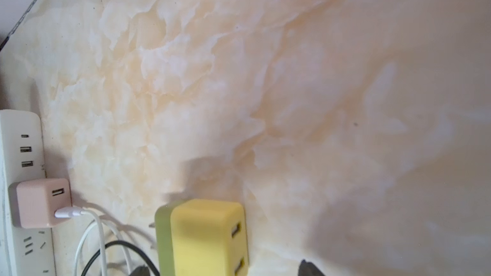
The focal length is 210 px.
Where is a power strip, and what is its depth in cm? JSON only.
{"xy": [10, 128], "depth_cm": 21.6}
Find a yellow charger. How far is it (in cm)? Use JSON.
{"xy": [201, 228], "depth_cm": 10.9}
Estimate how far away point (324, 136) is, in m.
0.102
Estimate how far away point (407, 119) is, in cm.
8.7
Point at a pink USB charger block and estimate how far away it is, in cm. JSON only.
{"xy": [43, 195], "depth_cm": 20.0}
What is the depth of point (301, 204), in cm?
10.9
